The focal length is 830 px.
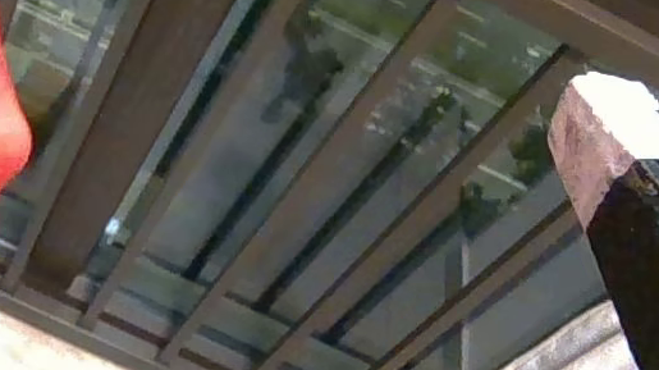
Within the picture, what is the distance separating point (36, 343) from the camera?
1.205 metres

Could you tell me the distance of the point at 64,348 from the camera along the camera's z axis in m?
1.221

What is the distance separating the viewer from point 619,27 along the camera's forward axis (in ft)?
2.514

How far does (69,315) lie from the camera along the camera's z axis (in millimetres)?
1198

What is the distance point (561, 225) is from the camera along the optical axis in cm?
100.3

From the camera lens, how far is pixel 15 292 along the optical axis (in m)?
1.181

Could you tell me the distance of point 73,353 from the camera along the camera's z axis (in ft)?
4.013
